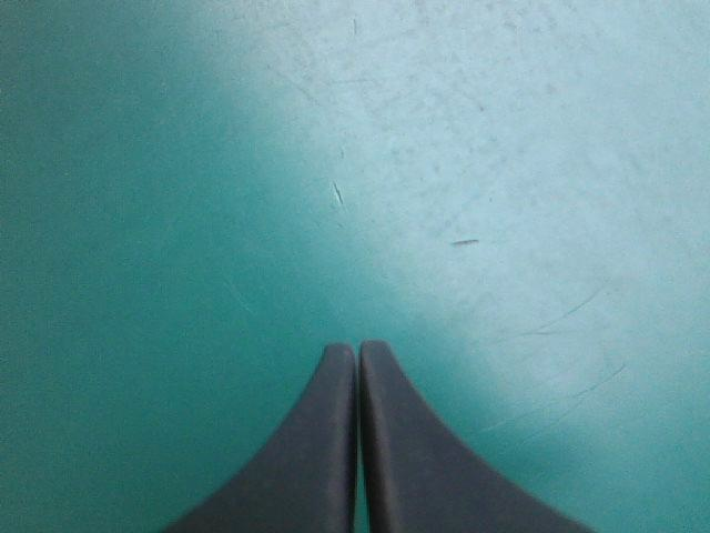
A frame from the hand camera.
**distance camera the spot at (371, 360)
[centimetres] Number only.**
10.5

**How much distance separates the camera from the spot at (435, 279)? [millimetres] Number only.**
194

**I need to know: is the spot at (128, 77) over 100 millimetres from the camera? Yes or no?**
Yes.

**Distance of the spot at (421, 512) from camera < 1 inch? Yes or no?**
No.

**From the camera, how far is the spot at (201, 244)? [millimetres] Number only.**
209

